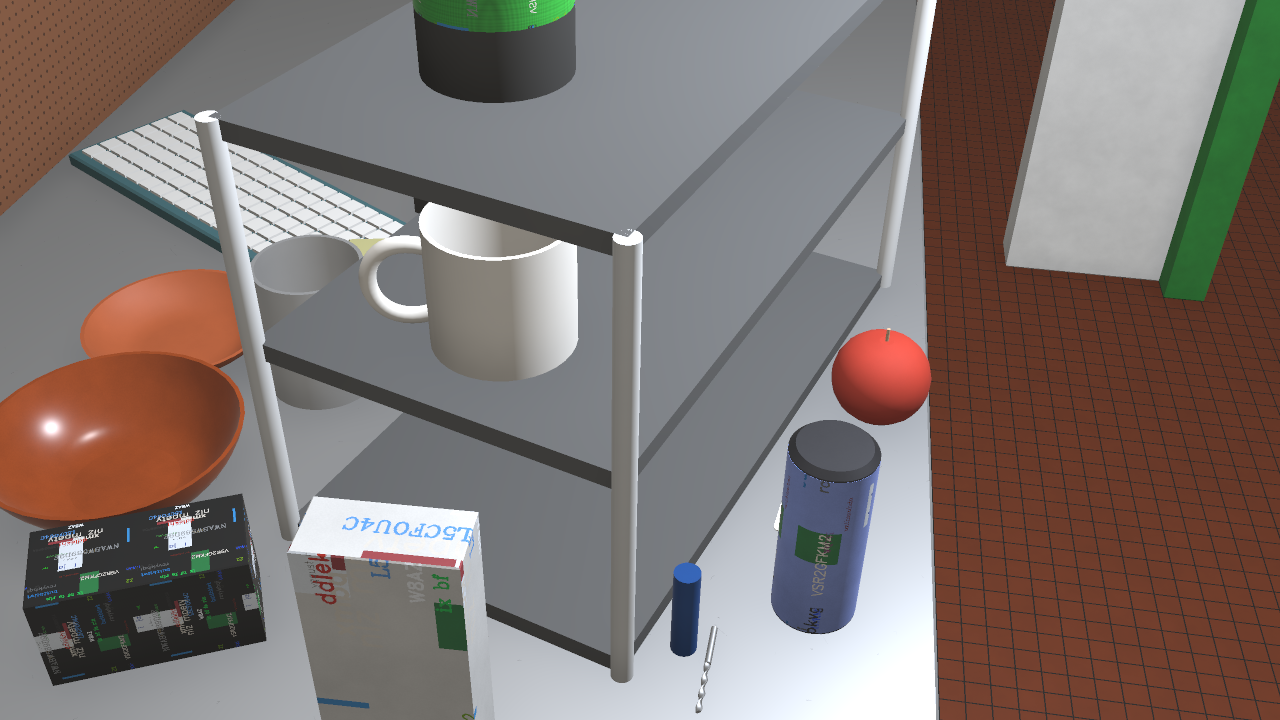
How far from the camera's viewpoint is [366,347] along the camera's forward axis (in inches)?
29.97

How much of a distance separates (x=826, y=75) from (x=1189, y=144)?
3.724 ft

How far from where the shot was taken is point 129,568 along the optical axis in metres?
0.740

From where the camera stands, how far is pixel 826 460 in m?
0.725

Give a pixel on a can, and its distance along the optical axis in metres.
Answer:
(824, 525), 0.738 metres

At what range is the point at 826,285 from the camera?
1.086m

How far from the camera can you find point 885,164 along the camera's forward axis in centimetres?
128.3

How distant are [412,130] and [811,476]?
28.6 centimetres

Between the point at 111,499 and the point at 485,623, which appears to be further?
the point at 111,499

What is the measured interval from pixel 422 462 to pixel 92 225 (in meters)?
0.474

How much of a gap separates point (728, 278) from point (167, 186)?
0.620 m

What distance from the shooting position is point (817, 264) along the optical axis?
1.112 m

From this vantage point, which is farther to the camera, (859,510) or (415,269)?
(415,269)

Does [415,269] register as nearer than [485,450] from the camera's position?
Yes

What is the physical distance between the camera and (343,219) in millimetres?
1149

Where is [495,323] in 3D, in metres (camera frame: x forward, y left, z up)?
(0.713, 0.080, 0.020)

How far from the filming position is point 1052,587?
5.987 feet

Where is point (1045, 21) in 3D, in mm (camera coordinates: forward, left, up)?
(3469, -1087, 908)
